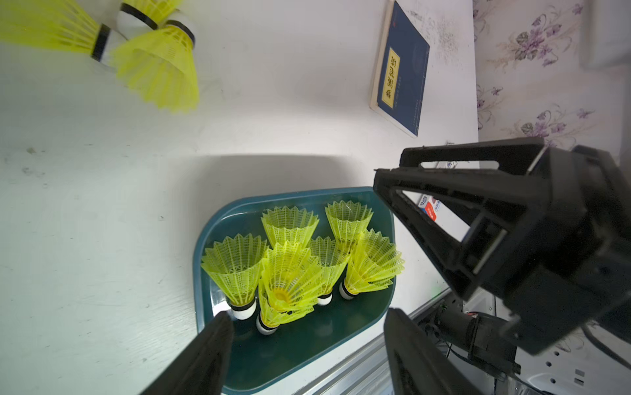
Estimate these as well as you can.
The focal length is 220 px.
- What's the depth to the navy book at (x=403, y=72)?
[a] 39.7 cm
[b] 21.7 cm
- a
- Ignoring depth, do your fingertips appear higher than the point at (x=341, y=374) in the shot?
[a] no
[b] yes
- b
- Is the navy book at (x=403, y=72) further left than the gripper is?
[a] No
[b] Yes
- a
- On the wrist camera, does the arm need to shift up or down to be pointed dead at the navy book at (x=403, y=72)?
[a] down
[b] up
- b
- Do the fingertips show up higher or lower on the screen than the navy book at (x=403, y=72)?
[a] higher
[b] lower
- b
